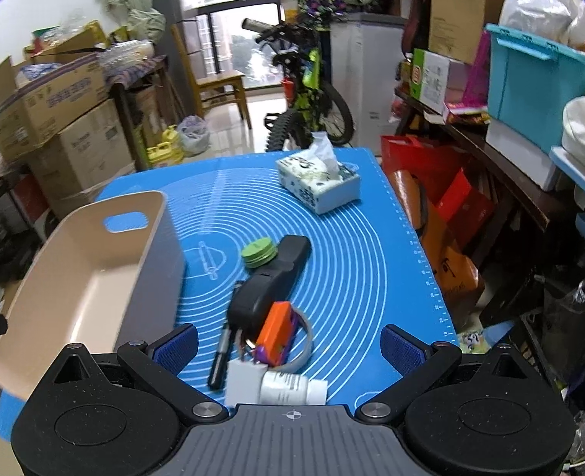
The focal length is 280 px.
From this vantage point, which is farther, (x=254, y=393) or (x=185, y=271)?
(x=185, y=271)

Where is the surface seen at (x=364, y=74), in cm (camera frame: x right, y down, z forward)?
(35.8, -83.1, 123.9)

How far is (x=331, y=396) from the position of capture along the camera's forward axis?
0.256 metres

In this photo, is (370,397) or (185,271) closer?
(370,397)

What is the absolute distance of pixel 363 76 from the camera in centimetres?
124.7

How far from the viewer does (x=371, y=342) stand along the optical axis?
298mm

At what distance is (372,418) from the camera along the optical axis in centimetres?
5.3

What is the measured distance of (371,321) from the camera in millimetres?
319

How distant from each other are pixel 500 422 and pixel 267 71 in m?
3.419

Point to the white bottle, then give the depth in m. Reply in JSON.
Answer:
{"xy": [291, 388], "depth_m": 0.233}

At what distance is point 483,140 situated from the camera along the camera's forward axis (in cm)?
68.5

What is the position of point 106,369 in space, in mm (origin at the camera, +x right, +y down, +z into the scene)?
(-62, 42, 72)

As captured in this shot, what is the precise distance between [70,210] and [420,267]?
1233 mm

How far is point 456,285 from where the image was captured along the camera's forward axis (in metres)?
0.651

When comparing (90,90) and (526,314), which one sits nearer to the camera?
(526,314)

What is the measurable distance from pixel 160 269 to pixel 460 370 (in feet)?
0.988

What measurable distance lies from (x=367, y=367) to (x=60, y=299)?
1.413 feet

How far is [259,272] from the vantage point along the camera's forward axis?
351 mm
